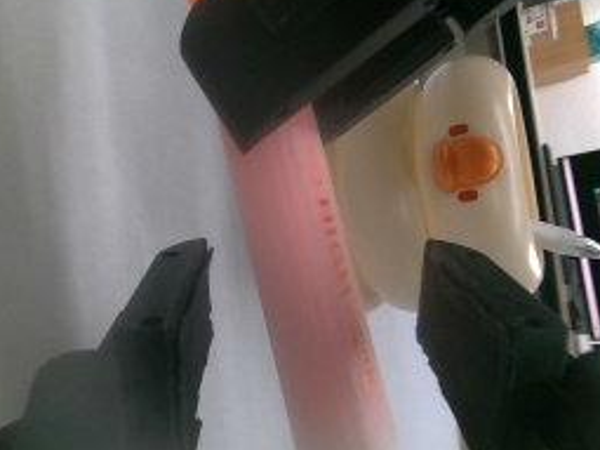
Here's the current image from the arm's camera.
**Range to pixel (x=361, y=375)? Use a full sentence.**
Looking through the camera, pixel (x=361, y=375) is about 3.7 inches away.

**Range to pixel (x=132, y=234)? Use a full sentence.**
Looking through the camera, pixel (x=132, y=234) is about 5.8 inches away.

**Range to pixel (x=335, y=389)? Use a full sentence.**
Looking through the camera, pixel (x=335, y=389) is about 3.5 inches away.

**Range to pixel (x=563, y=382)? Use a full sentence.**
Looking through the camera, pixel (x=563, y=382) is about 2.7 inches away.

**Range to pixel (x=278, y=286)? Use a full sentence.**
Looking through the camera, pixel (x=278, y=286) is about 3.6 inches away.

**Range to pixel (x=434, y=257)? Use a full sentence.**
Looking through the camera, pixel (x=434, y=257) is about 3.7 inches away.

